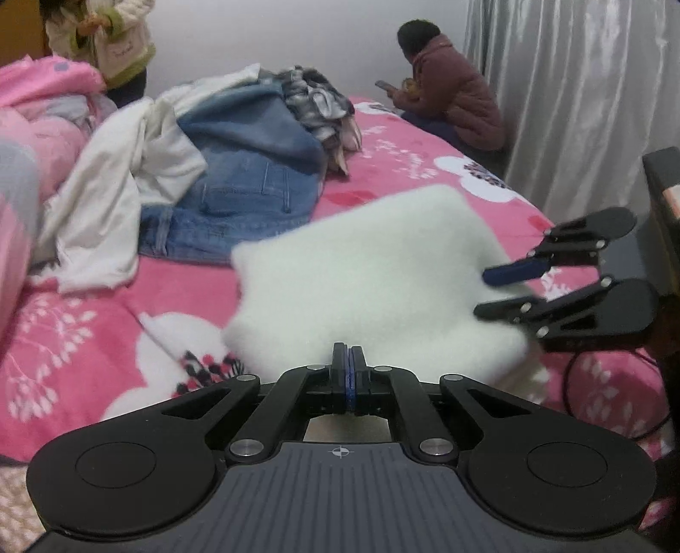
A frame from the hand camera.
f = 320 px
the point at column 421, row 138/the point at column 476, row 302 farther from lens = The point at column 421, row 138.
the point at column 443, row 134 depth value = 131 centimetres.
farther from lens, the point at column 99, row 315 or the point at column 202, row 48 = The point at column 202, row 48.
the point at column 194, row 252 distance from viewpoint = 32 centimetres.
